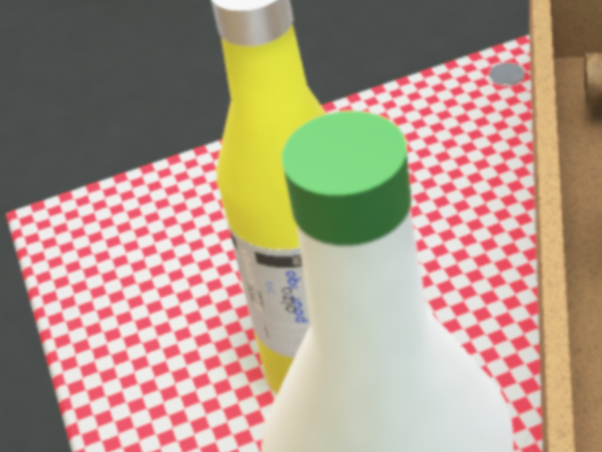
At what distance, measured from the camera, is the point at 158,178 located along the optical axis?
74.9 centimetres

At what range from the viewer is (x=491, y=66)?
0.783 metres

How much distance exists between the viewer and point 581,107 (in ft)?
2.422

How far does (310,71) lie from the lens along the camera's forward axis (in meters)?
2.314

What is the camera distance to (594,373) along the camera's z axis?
0.597 meters

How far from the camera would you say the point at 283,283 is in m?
0.545

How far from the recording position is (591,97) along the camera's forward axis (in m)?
0.701

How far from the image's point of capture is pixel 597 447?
567mm

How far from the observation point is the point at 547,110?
56.3 centimetres
